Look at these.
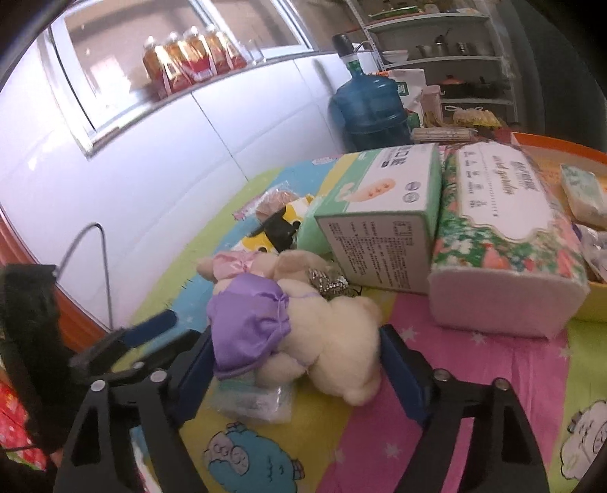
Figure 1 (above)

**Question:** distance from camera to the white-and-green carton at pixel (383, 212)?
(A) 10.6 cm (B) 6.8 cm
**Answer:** (A)

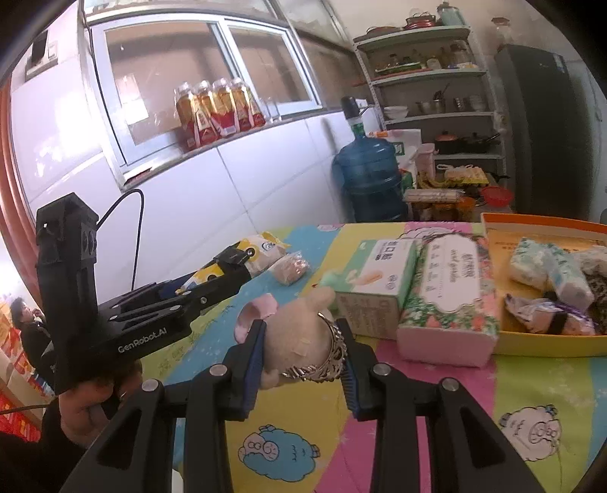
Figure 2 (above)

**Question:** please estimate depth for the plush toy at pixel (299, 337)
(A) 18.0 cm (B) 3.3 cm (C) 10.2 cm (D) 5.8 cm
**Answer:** (C)

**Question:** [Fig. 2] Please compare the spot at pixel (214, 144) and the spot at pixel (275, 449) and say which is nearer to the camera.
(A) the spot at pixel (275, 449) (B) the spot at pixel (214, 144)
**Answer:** (A)

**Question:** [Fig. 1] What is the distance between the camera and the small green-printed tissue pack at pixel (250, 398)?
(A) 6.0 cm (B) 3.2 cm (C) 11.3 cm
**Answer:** (C)

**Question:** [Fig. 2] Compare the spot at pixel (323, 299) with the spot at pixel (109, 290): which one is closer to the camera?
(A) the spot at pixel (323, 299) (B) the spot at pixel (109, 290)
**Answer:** (A)

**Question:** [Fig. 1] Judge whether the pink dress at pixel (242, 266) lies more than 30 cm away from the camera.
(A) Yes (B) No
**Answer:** (B)

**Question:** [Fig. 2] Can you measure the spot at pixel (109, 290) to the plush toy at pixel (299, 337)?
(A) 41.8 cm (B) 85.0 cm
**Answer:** (A)

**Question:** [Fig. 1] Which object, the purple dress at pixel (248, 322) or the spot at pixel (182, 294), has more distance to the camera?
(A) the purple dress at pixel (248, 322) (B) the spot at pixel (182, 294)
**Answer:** (B)

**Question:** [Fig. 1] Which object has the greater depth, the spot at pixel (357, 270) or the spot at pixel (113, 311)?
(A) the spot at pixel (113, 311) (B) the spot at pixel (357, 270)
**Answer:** (A)

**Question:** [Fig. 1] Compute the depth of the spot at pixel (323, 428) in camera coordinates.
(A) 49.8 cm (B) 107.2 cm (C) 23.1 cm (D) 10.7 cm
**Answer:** (D)

